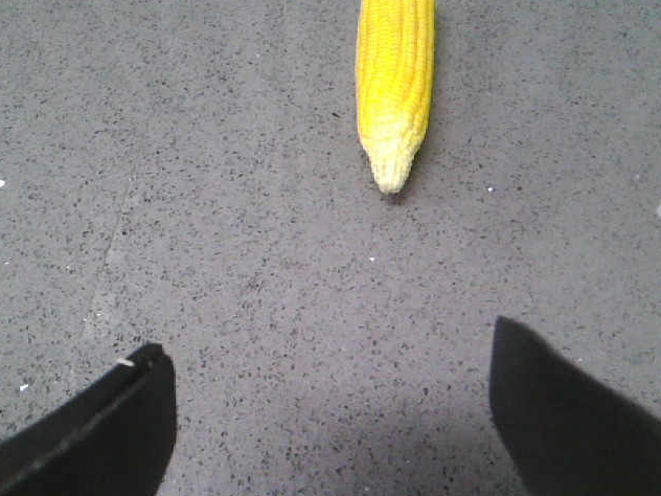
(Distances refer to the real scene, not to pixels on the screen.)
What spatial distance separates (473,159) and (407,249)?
0.264 ft

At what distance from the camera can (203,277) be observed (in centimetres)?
28.2

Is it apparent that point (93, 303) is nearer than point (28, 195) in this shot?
Yes

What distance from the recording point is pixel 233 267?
0.29 meters

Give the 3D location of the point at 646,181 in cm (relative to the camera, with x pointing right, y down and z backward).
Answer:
(19.2, -4.0, -31.7)

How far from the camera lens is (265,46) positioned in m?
0.38

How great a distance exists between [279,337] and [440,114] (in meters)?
0.19

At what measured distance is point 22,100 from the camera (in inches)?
13.70

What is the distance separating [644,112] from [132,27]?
0.37m

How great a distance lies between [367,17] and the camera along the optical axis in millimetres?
340

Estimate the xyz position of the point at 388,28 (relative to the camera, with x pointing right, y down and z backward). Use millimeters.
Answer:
(37, -139, -325)

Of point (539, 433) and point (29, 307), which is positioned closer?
point (539, 433)

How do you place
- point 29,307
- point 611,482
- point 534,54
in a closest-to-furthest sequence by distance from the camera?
point 611,482, point 29,307, point 534,54

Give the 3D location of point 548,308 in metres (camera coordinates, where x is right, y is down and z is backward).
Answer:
(0.115, 0.032, -0.274)

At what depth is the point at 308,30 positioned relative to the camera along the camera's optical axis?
38.8cm

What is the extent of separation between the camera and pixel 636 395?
0.25 meters

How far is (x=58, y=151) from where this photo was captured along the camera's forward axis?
32.6 centimetres

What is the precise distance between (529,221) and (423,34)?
13.5 centimetres

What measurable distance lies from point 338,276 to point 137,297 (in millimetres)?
108

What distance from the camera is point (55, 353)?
26.1 cm

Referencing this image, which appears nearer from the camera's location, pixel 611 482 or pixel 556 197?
pixel 611 482

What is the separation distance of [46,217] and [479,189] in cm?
25.7

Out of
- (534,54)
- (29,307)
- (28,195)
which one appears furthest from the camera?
(534,54)
